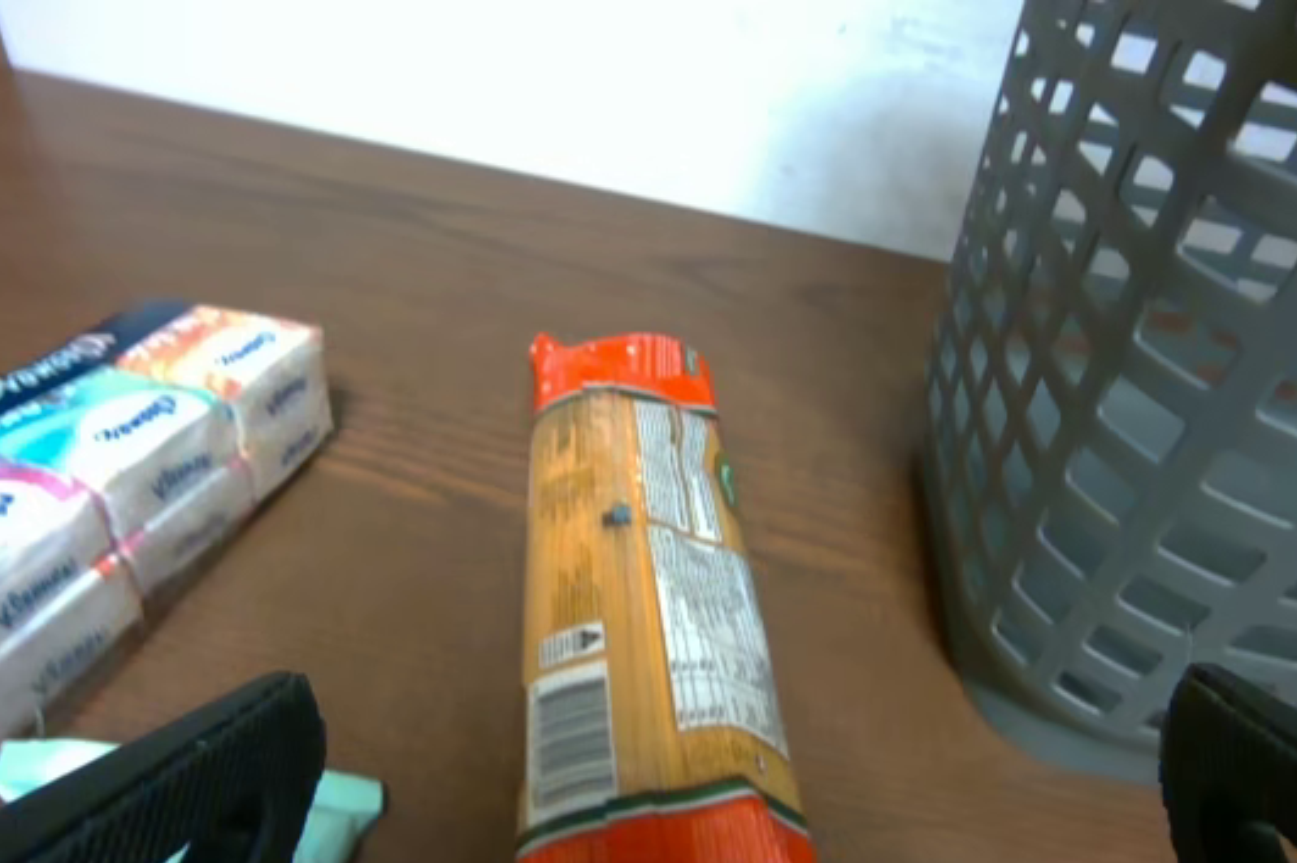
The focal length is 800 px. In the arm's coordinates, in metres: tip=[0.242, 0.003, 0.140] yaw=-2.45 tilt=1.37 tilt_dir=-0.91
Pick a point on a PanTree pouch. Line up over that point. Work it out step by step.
PanTree pouch: at (659, 791)
Going straight down, the gripper lands: below the image
Gap right in the image ~ 0.011 m
Gap up in the image ~ 0.054 m
Image right, in the arm's axes = (cos(yaw), sin(yaw)) = (cos(-2.45), sin(-2.45)) = (-0.770, -0.638)
Image up, in the arm's axes = (-sin(yaw), cos(yaw)) = (0.638, -0.770)
Move = gap right * image right + gap up * image up = 0.011 * (-0.770, -0.638) + 0.054 * (0.638, -0.770) = (0.026, -0.049) m
Target = tip + move = (0.242, 0.003) + (0.026, -0.049) = (0.268, -0.046) m
Length of the move = sqrt(0.026**2 + (-0.049)**2) = 0.055 m
Lined up before the move (within 0.02 m)? 0.055 >= 0.02, so no
